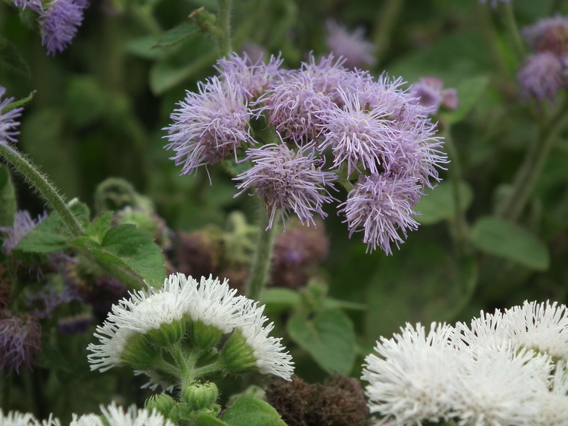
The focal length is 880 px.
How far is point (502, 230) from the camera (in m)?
0.173
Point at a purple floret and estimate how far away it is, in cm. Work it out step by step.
Position in the image: (288, 180)
Opposite edges: (247, 158), (332, 200)
Size in pixels = √((332 − 247)² + (200 − 158)²) = 95 px
Real size ≈ 1.2 cm
Distance from the camera = focal length × real size / size in pixels = 880 × 1.2 / 95 = 11.1 cm
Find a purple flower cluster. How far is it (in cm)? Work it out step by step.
Position in the image: (311, 131)
Opposite edges: (179, 104), (436, 170)
Size in pixels = √((436 − 179)² + (170 − 104)²) = 265 px
Real size ≈ 3.5 cm
Distance from the camera = focal length × real size / size in pixels = 880 × 3.5 / 265 = 11.6 cm
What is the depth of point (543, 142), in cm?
17.7
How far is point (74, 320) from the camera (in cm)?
14.0
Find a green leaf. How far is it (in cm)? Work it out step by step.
Position in the image: (509, 242)
Opposite edges: (473, 226), (549, 261)
Size in pixels = √((549 − 473)² + (261 − 226)²) = 84 px
Real size ≈ 1.6 cm
Distance from the camera = focal length × real size / size in pixels = 880 × 1.6 / 84 = 16.8 cm
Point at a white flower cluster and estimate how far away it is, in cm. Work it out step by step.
Position in the image: (196, 309)
Opposite edges: (108, 317), (271, 324)
Size in pixels = √((271 − 108)² + (324 − 317)²) = 163 px
Real size ≈ 2.1 cm
Distance from the camera = focal length × real size / size in pixels = 880 × 2.1 / 163 = 11.3 cm
